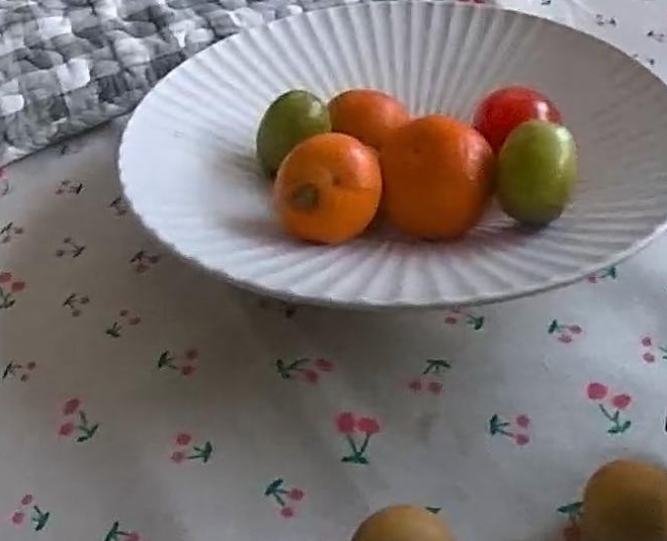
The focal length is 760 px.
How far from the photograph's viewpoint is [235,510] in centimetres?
19.6

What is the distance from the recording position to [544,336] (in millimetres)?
235

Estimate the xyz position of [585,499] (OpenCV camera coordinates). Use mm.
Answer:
(64, 57, 177)

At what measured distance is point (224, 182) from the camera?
27.4 centimetres

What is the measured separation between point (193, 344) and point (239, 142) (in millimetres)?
95

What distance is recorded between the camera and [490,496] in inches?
7.67

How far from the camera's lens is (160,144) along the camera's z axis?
0.277 m

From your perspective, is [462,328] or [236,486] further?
[462,328]

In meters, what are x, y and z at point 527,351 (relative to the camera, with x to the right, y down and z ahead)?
(0.061, 0.025, 0.231)

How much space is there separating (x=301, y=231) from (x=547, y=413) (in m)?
0.095

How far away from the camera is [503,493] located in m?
0.194

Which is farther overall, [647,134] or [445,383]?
[647,134]

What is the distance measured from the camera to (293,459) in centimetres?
20.7

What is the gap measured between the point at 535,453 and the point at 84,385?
143 millimetres

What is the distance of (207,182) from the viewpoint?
27.0 cm

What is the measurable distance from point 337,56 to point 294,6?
0.216ft

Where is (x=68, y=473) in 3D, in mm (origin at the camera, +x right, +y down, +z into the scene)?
(-80, 58, 210)

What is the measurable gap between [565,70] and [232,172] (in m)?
0.150

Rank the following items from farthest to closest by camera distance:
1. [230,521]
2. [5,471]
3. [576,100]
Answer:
1. [576,100]
2. [5,471]
3. [230,521]

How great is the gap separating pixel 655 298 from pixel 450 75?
14.3cm

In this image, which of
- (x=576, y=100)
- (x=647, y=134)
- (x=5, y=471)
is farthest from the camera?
(x=576, y=100)

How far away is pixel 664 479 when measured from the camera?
0.171 meters

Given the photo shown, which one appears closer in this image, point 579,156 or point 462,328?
point 462,328
